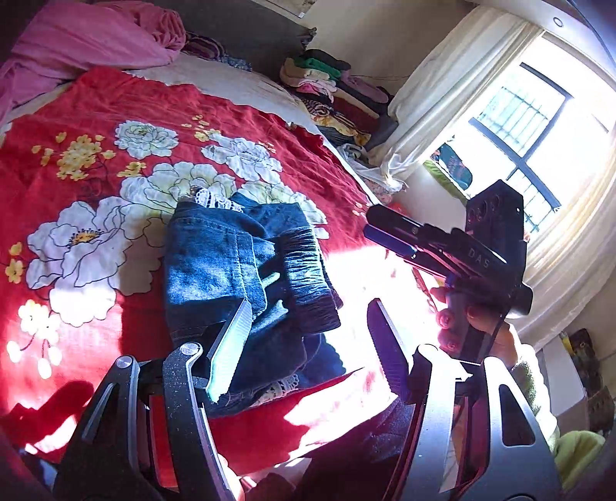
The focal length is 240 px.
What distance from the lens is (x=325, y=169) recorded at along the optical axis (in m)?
0.566

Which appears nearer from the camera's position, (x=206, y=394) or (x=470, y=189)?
(x=206, y=394)

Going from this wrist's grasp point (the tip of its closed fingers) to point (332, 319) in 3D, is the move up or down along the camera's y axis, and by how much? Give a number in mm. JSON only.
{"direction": "down", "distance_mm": 23}

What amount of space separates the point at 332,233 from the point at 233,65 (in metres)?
1.717

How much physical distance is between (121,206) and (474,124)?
9.596 feet

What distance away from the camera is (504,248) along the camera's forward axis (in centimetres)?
14.6

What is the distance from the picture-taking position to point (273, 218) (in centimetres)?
28.7

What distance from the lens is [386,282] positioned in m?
0.386

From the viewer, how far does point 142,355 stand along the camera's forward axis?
133mm

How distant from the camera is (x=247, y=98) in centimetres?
80.0

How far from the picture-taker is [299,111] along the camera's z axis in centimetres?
109.6

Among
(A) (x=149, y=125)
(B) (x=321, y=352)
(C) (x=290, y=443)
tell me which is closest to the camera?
(C) (x=290, y=443)

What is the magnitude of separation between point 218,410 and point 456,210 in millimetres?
1866

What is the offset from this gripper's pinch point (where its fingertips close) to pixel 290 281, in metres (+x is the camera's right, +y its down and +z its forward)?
(-0.014, -0.005, 0.066)

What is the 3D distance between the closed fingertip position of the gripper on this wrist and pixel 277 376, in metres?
0.065

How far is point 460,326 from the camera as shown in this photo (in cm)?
17.1

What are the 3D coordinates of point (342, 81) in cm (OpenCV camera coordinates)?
(28.8, -135.1, 160.1)

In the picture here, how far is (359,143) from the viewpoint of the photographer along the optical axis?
72.28 inches

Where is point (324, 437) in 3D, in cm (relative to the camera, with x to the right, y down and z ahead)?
(1.8, 19.4, 18.1)

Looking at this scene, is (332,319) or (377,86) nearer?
(332,319)

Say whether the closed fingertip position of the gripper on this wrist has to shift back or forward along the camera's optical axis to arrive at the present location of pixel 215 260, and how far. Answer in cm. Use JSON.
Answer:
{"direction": "forward", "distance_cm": 4.7}

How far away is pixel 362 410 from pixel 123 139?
47.5 cm

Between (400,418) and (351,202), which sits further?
(351,202)

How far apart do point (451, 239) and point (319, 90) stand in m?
1.790

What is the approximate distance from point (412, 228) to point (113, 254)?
250 millimetres

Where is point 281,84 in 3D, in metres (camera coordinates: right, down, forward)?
(-0.218, -1.342, 1.647)

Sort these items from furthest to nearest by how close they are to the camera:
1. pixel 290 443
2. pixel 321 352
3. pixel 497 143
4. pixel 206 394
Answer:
pixel 497 143 → pixel 321 352 → pixel 290 443 → pixel 206 394
